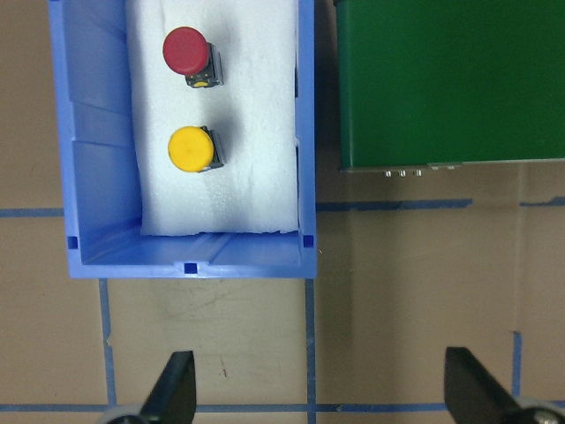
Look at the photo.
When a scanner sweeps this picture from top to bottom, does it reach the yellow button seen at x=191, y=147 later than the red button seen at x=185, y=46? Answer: yes
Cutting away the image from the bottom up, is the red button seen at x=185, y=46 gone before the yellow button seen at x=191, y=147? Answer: no
